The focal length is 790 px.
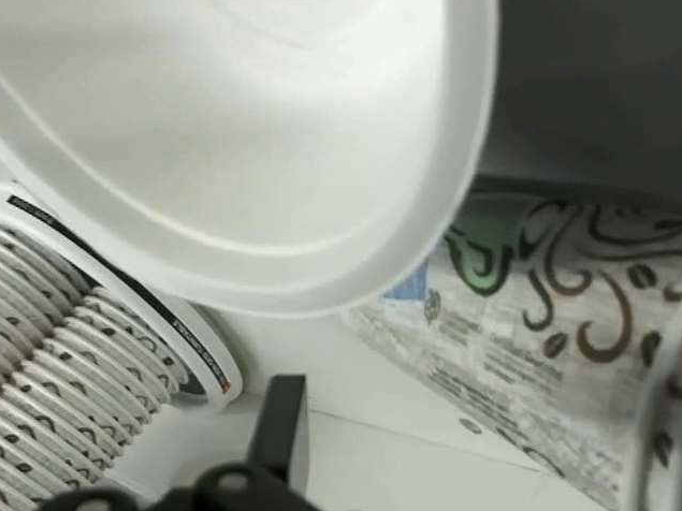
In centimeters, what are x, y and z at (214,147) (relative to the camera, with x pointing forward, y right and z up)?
(20.0, -3.1, 2.7)

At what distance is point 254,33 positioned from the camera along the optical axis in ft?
0.660

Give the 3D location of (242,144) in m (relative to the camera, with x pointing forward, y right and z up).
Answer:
(0.198, -0.024, 0.027)

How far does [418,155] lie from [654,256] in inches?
3.27

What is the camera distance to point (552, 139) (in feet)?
0.752

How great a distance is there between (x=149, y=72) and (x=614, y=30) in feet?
0.381

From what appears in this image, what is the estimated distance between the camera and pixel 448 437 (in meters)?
0.454

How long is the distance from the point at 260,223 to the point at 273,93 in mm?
37

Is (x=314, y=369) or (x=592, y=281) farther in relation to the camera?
(x=314, y=369)

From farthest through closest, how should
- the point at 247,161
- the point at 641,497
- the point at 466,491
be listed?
1. the point at 466,491
2. the point at 247,161
3. the point at 641,497

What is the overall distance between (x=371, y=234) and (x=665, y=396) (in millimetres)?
76

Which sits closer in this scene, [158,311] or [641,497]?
[641,497]

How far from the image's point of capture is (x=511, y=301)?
7.97 inches

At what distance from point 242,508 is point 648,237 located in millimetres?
123

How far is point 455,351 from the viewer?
0.725 ft

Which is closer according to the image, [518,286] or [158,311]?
[518,286]

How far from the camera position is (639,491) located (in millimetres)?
173

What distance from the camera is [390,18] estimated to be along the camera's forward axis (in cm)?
17.3

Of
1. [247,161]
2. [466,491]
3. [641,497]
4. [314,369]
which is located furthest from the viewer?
[314,369]

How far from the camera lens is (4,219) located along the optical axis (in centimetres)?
51.8

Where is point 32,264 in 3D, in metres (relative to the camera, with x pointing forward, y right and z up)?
(0.530, -0.203, -0.007)

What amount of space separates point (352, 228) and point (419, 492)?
335 mm

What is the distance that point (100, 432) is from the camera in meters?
0.496
